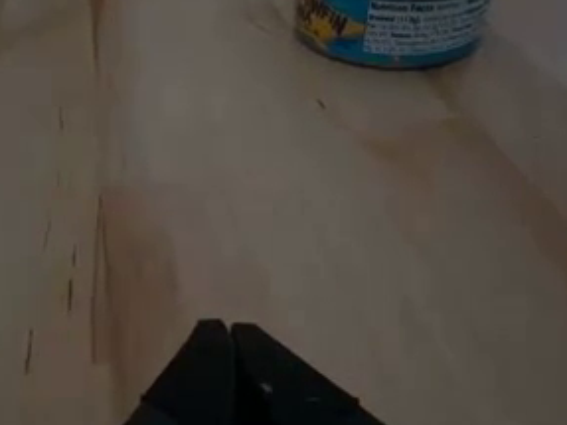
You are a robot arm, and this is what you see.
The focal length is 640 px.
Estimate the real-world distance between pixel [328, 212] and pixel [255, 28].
Approximately 13.9 centimeters.
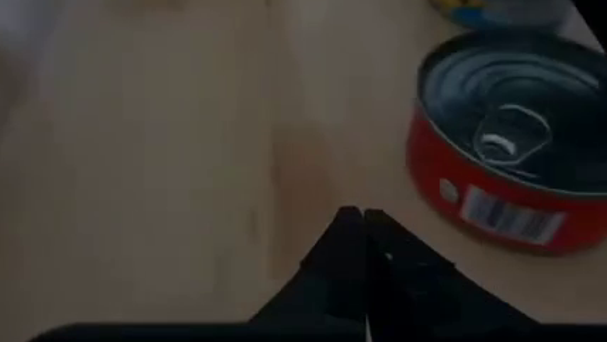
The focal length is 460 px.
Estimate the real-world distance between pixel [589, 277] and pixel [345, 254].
Approximately 10.8 centimeters.
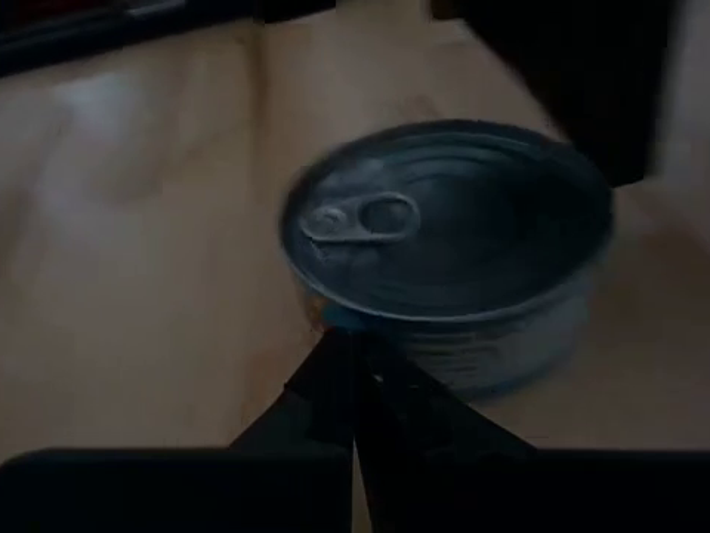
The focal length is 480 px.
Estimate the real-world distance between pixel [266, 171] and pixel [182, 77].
Approximately 15.8 centimeters.
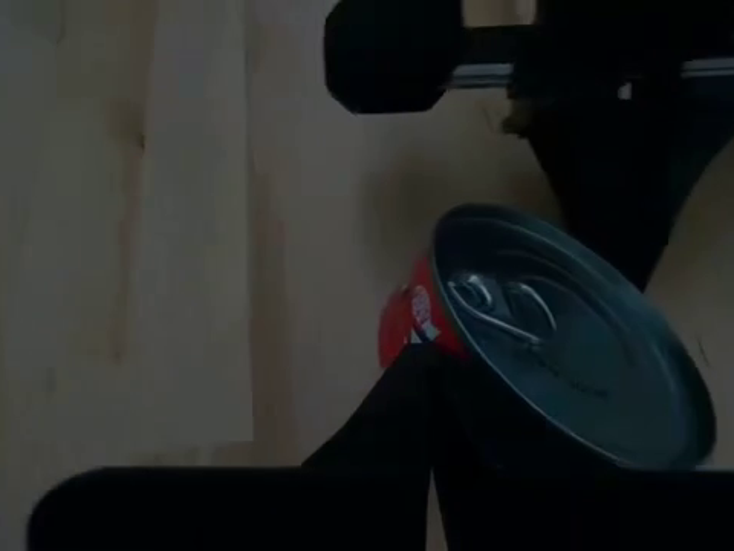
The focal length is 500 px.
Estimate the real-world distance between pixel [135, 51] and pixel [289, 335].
Approximately 17.3 centimeters.
